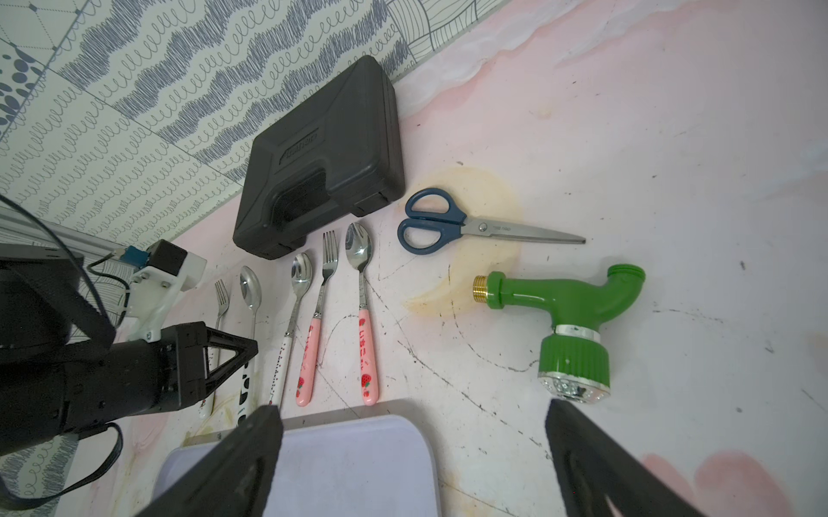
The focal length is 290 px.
Relative to the green hose nozzle at 573,367, does the scissors at 450,223 belong to the background or the foreground of the shot?
A) the background B) the foreground
-> A)
In a selfie-style mirrored version of this photo, is the green hose nozzle at 573,367 on the left side?
A) yes B) no
-> A)
